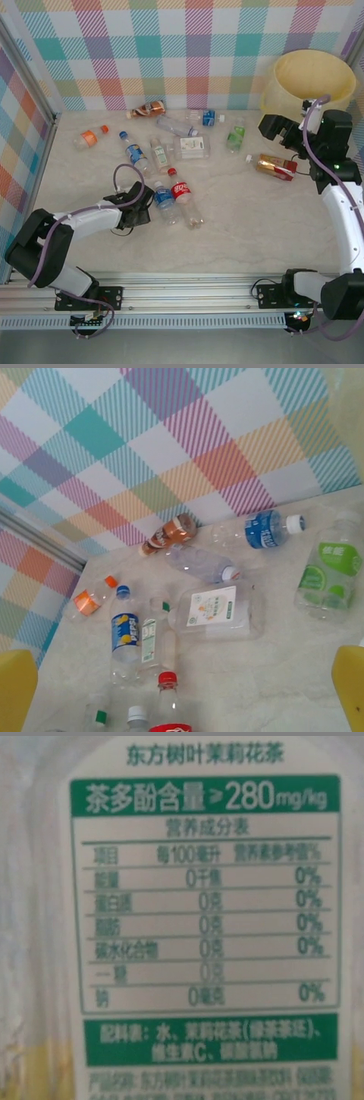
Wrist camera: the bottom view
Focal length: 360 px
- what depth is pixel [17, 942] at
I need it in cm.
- roughly 10.0 cm
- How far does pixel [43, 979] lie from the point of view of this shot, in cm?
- roughly 9.8 cm
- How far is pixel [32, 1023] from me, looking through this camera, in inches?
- roughly 3.9 in
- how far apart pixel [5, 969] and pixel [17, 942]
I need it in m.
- roughly 0.008 m
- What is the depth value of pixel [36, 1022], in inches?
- roughly 3.9 in
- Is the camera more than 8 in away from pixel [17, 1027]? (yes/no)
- no
